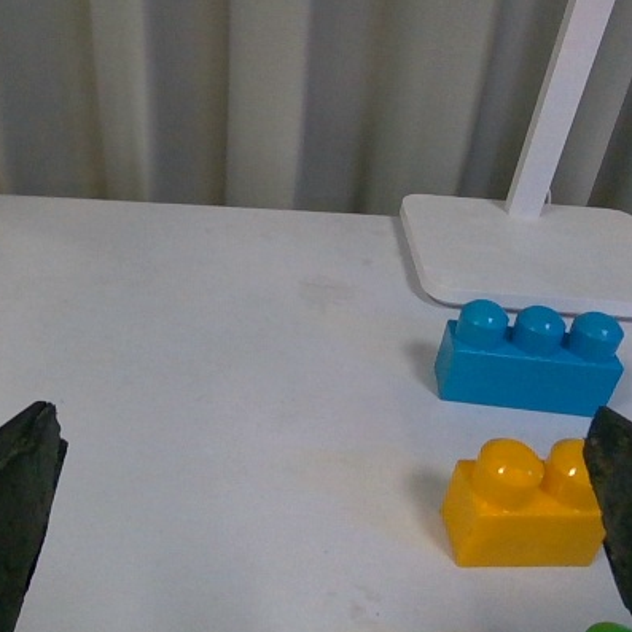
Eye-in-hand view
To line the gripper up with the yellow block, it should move 10.3 centimeters right and 14.5 centimeters down.
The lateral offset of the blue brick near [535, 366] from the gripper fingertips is 15.1 centimeters right.
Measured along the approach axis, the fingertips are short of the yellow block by 11.4 centimeters.
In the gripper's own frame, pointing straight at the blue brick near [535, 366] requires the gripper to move down.
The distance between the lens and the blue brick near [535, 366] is 36.6 centimeters.
